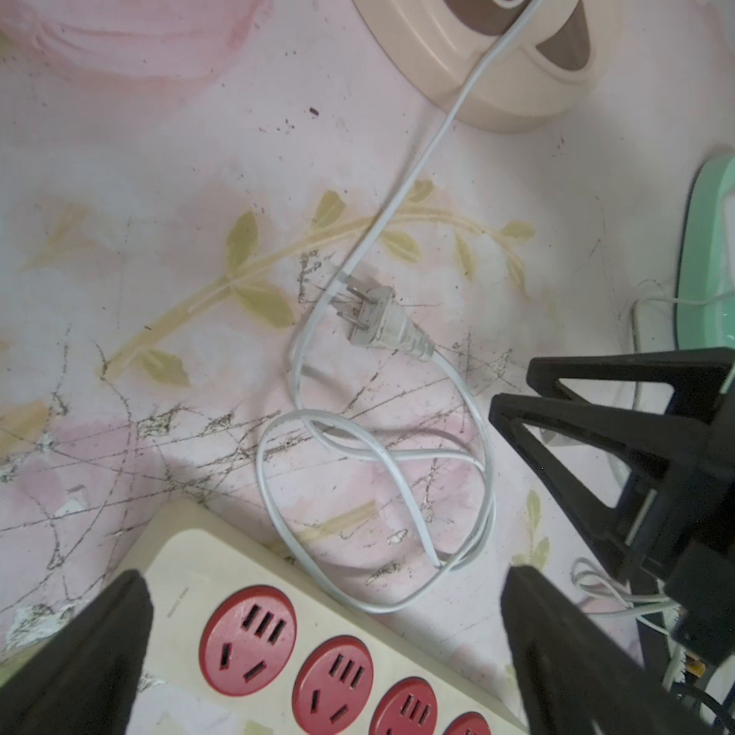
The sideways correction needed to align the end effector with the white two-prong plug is three centimetres to the right.
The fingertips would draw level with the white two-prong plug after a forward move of twelve centimetres.
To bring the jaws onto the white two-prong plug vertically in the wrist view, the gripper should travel one centimetre up.
